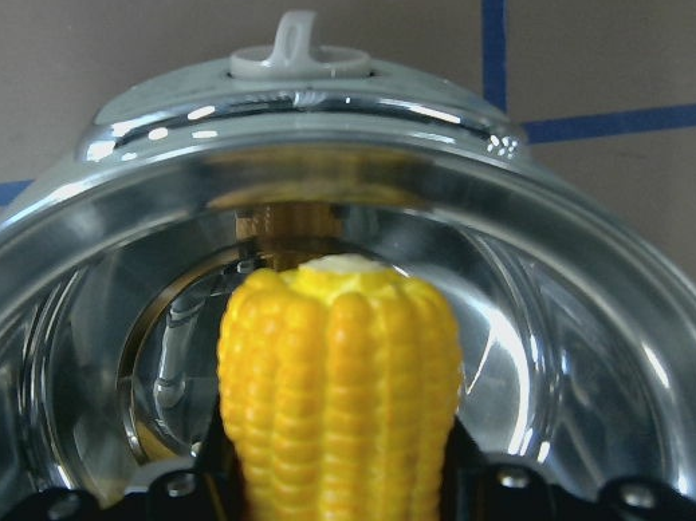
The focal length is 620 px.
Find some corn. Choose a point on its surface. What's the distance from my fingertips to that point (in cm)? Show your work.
Where the fingertips would meet: pixel (326, 424), depth ≈ 16.0 cm
Corn: pixel (338, 347), depth ≈ 12.1 cm
Ahead = object depth − fingertip depth = 12.1 − 16.0 = -3.9 cm
Right of the fingertips ≈ -0.1 cm
Down from the fingertips ≈ -2.9 cm
Distance = √(ahead² + right² + down²) = √((-3.9)² + (-0.1)² + (-2.9)²) = 4.9 cm
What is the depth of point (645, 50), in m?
0.256
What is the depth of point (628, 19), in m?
0.253
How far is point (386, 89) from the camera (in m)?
0.149
